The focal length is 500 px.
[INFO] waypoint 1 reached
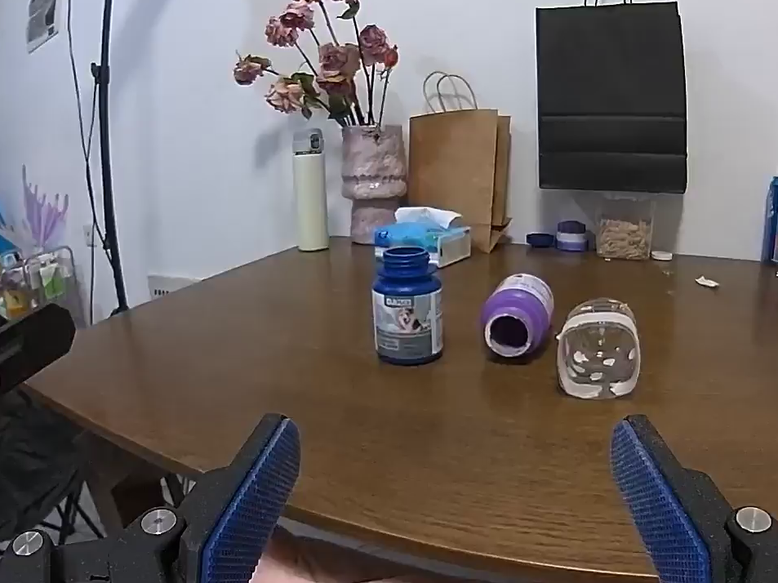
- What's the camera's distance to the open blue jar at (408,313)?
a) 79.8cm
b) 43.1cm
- b
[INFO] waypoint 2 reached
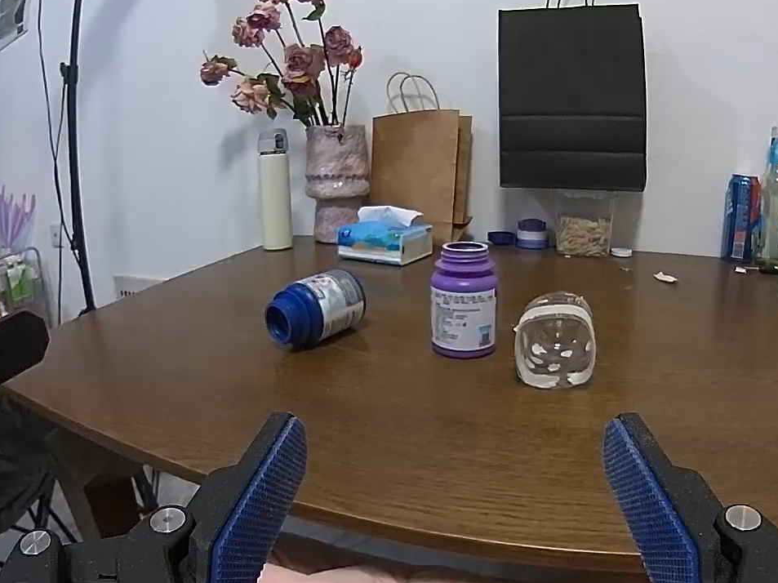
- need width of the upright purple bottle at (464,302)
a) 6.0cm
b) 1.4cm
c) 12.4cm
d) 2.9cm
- a
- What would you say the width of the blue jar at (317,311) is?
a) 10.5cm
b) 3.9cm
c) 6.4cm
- c
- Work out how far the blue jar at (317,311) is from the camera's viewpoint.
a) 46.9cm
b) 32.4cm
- a
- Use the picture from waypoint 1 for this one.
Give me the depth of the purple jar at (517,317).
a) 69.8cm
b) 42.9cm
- b
